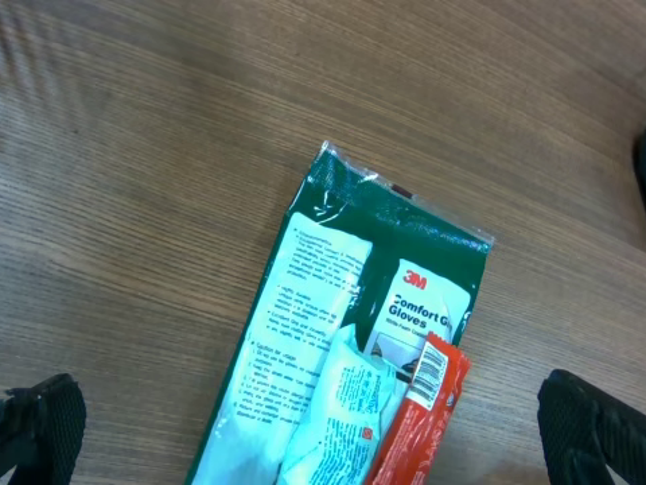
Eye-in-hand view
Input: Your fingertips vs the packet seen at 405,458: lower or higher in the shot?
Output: higher
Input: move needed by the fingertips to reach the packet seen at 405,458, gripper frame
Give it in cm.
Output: 4.9 cm to the right; 12.7 cm down; 8.3 cm forward
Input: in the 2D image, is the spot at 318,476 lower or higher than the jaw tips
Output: lower
